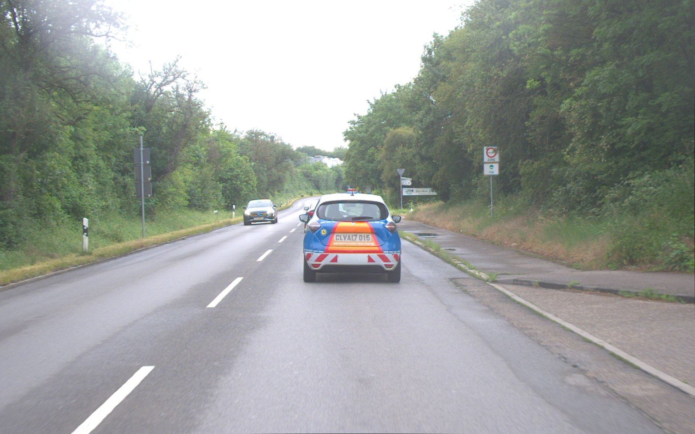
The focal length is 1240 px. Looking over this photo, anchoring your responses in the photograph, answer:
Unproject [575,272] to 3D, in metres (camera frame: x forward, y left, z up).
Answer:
(23.14, -4.30, -1.11)

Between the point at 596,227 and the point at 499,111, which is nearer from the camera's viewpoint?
the point at 596,227

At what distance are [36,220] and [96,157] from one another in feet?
58.0

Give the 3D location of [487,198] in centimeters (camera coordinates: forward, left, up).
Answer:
(5664, -648, 67)

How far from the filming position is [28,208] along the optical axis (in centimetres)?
3540

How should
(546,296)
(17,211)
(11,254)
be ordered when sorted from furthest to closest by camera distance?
(17,211) > (11,254) > (546,296)

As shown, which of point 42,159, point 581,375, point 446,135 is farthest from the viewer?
point 446,135

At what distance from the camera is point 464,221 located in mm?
50694

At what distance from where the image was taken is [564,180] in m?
34.7

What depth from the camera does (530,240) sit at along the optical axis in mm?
33194

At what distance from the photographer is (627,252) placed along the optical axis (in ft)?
73.8

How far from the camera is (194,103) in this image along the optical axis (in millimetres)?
66427

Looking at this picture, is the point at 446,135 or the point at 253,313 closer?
the point at 253,313

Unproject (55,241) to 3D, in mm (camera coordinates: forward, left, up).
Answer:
(38360, 8951, -876)

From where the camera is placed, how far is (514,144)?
4018 cm

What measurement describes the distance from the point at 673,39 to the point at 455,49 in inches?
1388

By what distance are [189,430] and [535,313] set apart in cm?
897

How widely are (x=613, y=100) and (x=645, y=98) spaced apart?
323cm

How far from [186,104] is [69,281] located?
45771 mm

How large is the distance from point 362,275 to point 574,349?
856cm

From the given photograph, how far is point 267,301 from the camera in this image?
58.5 feet

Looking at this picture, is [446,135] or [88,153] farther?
[446,135]

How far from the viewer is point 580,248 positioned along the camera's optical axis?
87.5 feet
